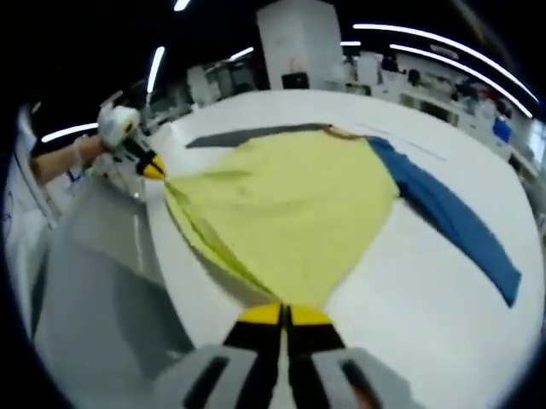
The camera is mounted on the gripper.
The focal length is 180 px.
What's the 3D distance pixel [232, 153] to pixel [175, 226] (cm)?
21.8 cm
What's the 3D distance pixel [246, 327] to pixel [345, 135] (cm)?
42.6 cm
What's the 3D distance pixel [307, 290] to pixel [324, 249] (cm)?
4.8 cm
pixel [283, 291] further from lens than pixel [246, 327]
Yes
